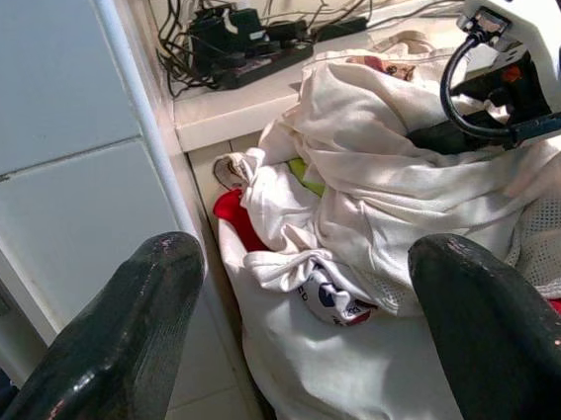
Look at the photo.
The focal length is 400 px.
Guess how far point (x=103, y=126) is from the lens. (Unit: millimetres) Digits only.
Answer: 263
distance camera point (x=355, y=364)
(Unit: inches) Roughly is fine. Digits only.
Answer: 11
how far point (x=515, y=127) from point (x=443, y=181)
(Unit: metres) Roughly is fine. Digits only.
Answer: 0.05
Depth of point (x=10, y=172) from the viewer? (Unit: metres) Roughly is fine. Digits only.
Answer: 0.26
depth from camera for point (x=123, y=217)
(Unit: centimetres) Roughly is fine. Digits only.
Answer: 29
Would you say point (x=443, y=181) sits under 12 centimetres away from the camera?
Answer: no
